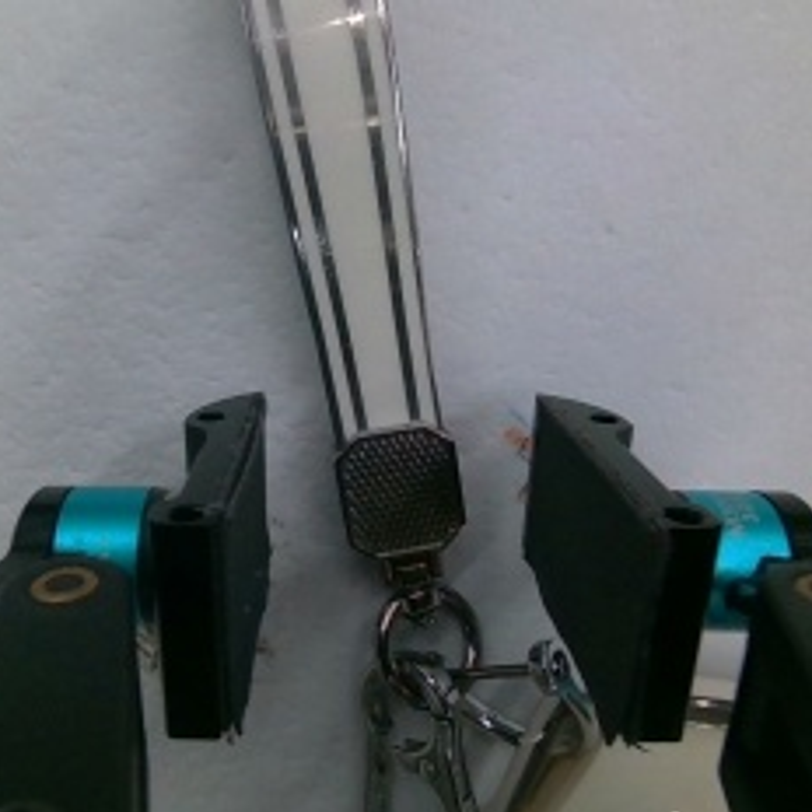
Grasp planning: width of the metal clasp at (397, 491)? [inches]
0.6 in
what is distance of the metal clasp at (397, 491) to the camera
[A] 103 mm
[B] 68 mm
[A] 103 mm
